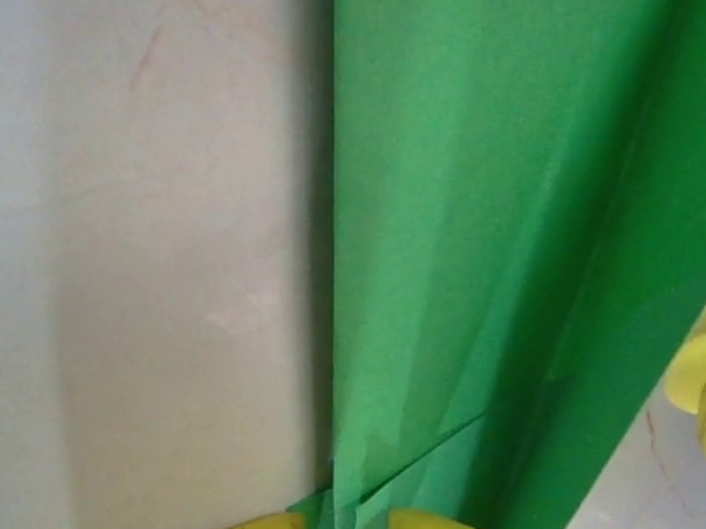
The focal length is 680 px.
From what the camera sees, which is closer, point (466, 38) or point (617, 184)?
point (466, 38)

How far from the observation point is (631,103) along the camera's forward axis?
0.364 ft

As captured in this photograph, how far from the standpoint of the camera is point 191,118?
67 millimetres

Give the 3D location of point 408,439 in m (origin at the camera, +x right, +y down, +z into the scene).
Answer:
(0.008, 0.026, 0.099)

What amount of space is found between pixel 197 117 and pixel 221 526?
49 millimetres

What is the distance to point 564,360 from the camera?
11.6 centimetres

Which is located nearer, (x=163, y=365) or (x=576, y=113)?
(x=163, y=365)

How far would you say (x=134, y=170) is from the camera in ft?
0.212

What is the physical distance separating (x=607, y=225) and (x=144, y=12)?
0.083m

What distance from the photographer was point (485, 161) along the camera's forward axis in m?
0.094

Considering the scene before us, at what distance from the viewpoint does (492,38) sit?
88mm

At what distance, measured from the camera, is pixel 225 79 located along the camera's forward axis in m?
0.068

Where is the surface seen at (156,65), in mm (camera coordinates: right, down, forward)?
(-18, -19, 64)

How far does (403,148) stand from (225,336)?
31mm

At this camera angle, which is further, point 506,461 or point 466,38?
point 506,461

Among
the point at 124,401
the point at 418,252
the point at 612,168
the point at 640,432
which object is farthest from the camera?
the point at 640,432

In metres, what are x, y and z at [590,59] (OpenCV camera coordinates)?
(0.035, -0.030, 0.101)

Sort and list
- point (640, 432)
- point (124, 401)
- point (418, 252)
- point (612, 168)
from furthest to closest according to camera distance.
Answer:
point (640, 432) → point (612, 168) → point (418, 252) → point (124, 401)

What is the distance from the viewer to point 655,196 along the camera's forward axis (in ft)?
0.359

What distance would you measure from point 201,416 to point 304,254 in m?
0.022

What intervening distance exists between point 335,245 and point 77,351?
3.2cm

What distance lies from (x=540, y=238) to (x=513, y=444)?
37mm

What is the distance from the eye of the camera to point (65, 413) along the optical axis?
0.066 metres
